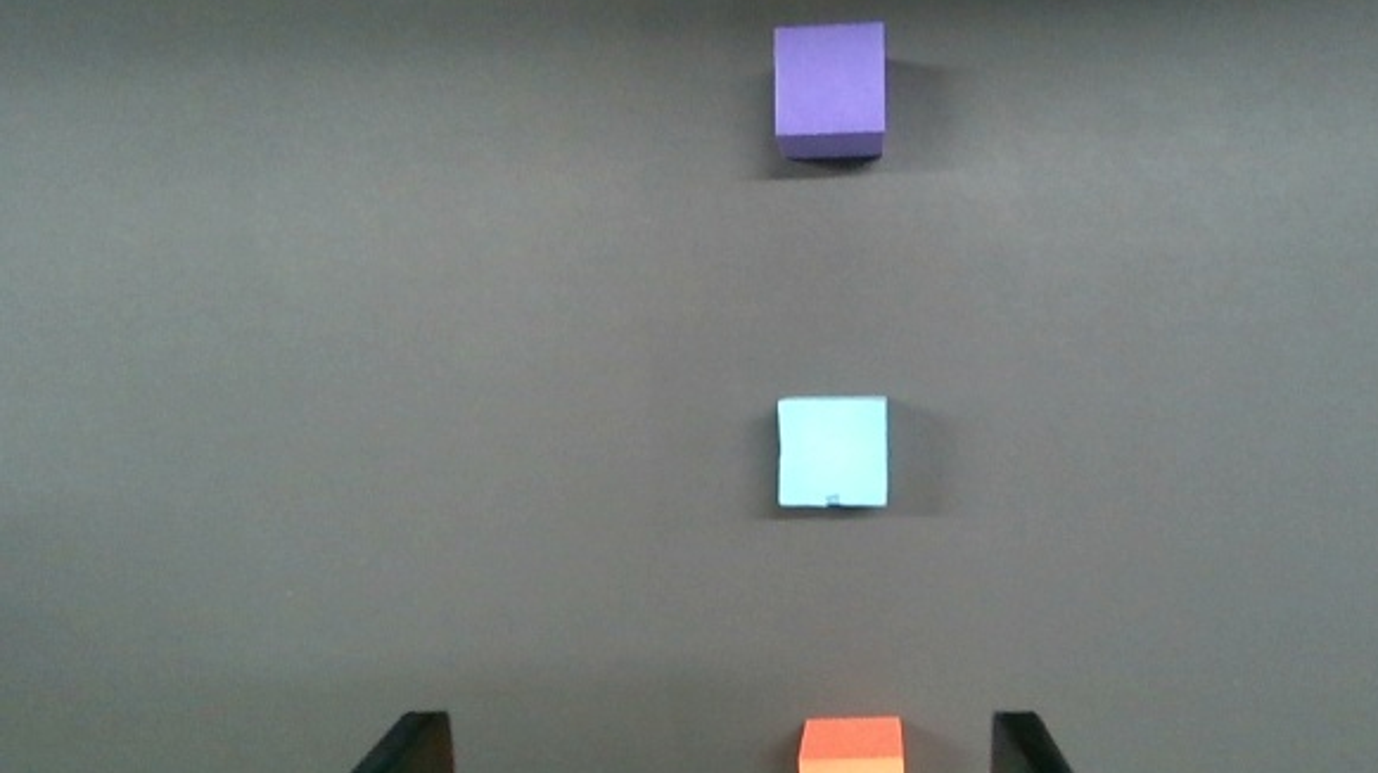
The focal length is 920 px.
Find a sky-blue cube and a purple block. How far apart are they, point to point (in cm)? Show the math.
Sky-blue cube: pixel (836, 458), depth ≈ 53.4 cm
Purple block: pixel (831, 67), depth ≈ 50.6 cm
Difference across the image ≈ 21.7 cm
Depth difference = 53.4 − 50.6 = 2.8 cm
Total distance = √(difference across the image² + depth difference²) = √(21.7² + 2.8²) = 21.9 cm
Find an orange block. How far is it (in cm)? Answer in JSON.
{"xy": [850, 762], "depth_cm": 52.0}
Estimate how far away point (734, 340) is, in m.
0.575
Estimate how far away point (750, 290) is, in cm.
57.3
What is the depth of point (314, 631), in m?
0.613
